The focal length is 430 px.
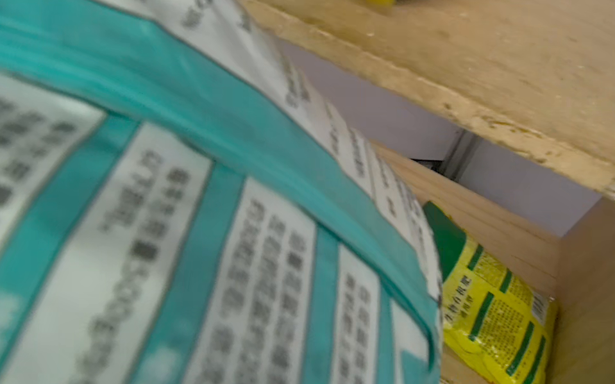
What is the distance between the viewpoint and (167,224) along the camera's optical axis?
0.207 ft

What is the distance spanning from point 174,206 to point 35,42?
0.097ft

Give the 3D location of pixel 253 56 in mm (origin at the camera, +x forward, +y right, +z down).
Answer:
(84, -11, -25)

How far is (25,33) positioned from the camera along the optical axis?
0.199 feet

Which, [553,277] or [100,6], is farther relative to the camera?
[553,277]

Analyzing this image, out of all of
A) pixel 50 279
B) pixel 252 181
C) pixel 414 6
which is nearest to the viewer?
pixel 50 279

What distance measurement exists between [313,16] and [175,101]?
0.505 ft

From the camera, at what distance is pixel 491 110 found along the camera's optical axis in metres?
0.184

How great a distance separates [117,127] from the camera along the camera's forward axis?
0.211 ft

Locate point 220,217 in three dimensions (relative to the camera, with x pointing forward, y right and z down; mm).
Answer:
(69, -14, 4)

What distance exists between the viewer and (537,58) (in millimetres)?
217

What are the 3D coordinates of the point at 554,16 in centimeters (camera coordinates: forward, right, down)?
(25.2, 14.3, -9.6)

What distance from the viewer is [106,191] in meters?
0.059

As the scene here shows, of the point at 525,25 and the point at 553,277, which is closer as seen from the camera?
the point at 525,25

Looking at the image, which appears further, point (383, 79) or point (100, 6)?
point (383, 79)

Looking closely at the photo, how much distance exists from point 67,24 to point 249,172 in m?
0.035

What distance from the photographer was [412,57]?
0.198m

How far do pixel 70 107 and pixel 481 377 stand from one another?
1.151 feet

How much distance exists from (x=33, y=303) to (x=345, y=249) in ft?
0.167

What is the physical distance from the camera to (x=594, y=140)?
0.599 ft

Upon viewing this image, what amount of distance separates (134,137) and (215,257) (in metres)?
0.021

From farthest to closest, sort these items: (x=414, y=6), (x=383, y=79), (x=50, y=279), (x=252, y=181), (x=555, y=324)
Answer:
(x=555, y=324) > (x=414, y=6) > (x=383, y=79) > (x=252, y=181) > (x=50, y=279)

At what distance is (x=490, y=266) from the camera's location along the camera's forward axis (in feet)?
1.175
